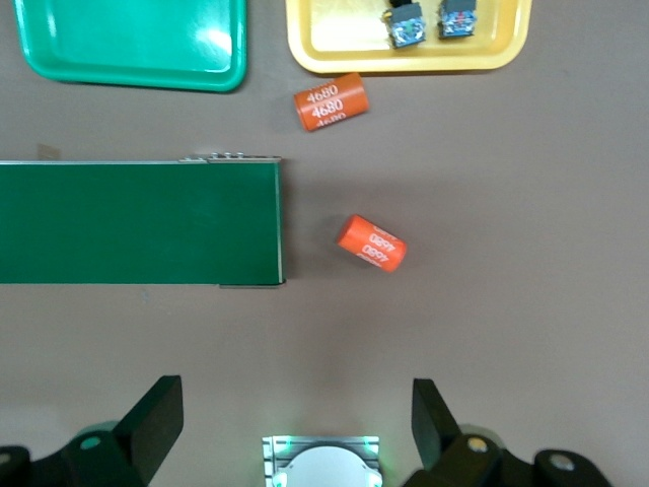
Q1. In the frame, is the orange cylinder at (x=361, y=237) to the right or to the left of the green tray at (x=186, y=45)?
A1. right

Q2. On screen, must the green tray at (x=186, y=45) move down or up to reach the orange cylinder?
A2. down

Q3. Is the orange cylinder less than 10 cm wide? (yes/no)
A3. yes

